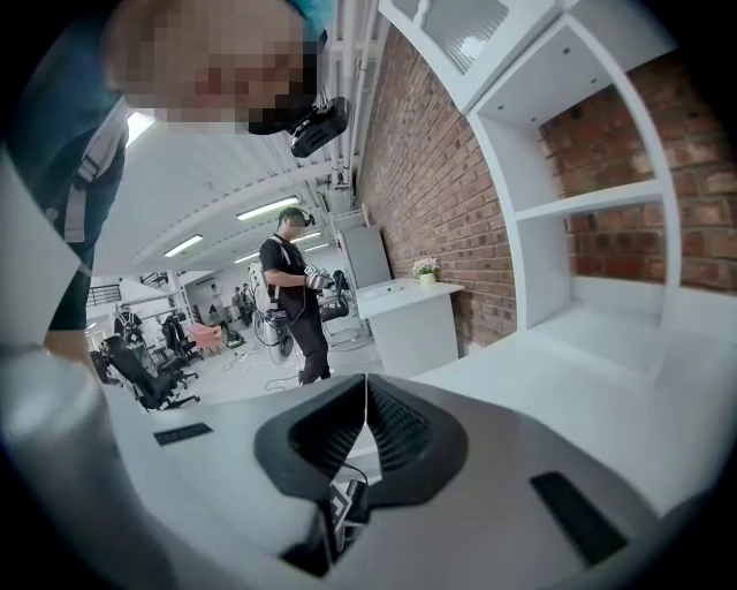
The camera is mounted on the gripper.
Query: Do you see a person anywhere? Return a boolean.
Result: true
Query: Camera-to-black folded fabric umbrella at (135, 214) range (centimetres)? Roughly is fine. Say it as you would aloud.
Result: not in frame
